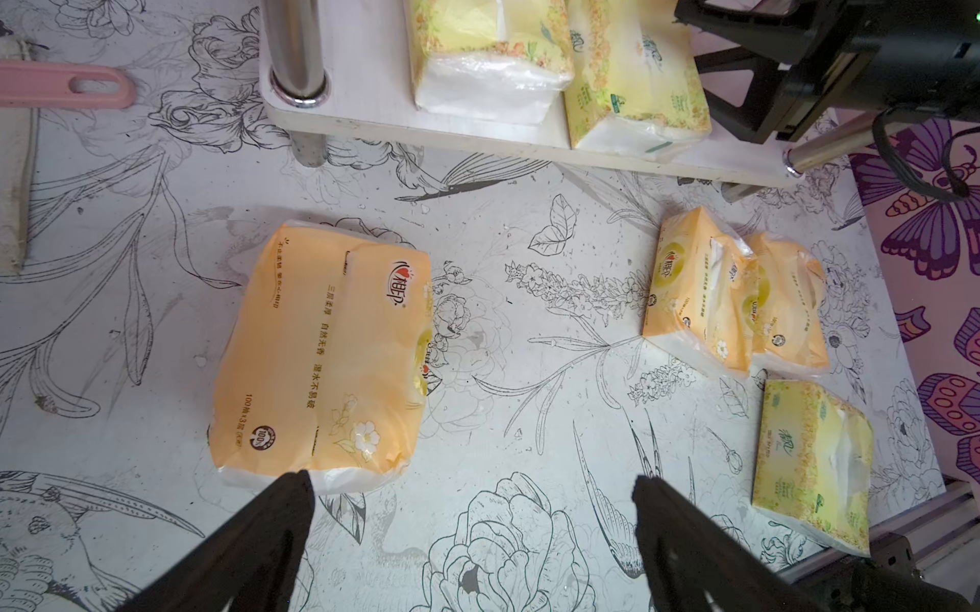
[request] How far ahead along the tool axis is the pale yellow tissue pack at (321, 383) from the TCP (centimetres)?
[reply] 8.2 cm.
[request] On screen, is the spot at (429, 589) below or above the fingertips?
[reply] Below.
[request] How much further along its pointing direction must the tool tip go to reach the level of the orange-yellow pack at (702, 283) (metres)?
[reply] 0.225 m.
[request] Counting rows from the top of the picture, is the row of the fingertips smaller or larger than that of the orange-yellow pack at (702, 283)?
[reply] Larger.
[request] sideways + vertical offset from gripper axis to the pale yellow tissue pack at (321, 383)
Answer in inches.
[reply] Left 3.2 in, then down 1.2 in.
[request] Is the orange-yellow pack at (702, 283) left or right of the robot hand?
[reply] Right.
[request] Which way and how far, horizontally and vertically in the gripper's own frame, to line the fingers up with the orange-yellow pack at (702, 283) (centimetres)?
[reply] Right 21.0 cm, then down 4.2 cm.
